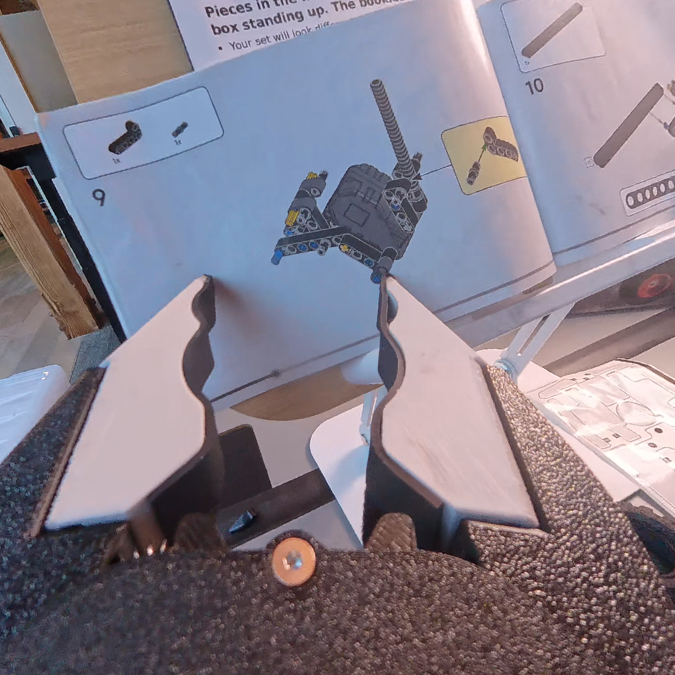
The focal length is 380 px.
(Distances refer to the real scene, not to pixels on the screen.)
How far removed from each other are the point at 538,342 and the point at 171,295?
0.276 meters

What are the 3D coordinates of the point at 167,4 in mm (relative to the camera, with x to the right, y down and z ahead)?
(-65, -127, 133)

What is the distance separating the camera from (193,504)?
68mm

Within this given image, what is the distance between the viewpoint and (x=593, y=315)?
17.25 inches

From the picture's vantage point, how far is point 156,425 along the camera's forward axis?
74 millimetres

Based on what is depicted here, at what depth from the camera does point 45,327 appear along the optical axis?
2344 millimetres

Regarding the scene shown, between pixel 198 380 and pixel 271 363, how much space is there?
0.056 metres

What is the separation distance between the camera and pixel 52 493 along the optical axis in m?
0.061

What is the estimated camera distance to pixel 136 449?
0.228 feet

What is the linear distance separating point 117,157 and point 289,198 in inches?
2.54

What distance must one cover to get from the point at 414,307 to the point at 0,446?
1.024 m

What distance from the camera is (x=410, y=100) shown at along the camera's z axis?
149 millimetres

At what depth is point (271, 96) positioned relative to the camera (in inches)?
5.43

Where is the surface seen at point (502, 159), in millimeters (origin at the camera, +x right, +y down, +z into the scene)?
(67, -75, 163)

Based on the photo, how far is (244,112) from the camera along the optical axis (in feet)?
0.448

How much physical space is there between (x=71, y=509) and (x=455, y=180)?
0.161 metres

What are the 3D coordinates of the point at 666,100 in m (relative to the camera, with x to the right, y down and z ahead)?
(0.168, -0.124, 0.209)
